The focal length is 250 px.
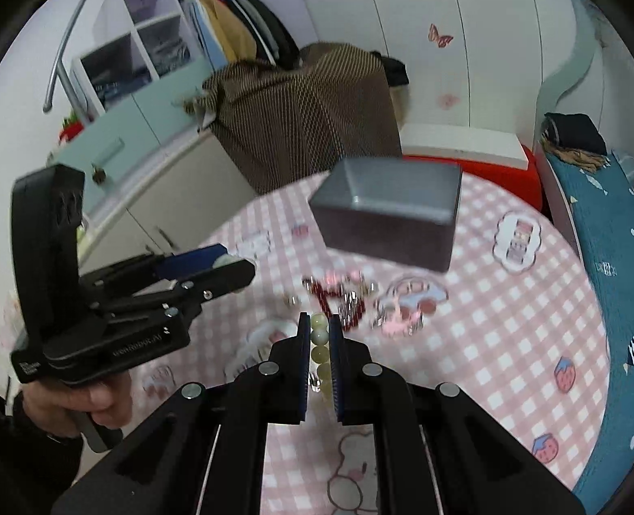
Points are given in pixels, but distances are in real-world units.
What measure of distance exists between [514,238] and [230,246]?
37.2 centimetres

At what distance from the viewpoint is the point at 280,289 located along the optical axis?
10.76 inches

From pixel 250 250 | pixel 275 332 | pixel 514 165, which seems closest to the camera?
pixel 275 332

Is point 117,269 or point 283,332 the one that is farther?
point 283,332

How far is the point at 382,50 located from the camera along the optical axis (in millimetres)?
887

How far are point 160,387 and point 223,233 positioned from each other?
0.819 feet

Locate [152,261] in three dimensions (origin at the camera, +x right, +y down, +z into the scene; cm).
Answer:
(-12.6, 0.3, 16.2)

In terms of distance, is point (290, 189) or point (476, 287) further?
point (290, 189)

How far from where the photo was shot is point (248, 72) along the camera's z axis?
802 millimetres

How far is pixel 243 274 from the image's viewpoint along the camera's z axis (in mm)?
153

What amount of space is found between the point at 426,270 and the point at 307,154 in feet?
1.875

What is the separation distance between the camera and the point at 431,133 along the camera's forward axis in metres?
1.012

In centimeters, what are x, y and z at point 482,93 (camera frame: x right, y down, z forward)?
(79.8, -79.3, 81.4)

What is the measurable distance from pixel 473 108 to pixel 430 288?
4.042ft

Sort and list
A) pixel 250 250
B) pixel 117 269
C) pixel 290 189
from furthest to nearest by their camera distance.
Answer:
pixel 290 189 > pixel 250 250 > pixel 117 269

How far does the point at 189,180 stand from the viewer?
2.512 feet

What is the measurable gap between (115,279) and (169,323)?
89mm

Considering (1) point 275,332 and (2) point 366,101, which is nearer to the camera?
(1) point 275,332

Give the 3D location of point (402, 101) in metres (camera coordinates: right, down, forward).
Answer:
(0.450, -0.820, 1.078)

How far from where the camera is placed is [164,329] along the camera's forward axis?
9.3cm

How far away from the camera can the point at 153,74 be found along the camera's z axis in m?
0.580

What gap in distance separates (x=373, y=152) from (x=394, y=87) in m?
0.432

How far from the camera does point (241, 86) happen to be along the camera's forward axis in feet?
2.193
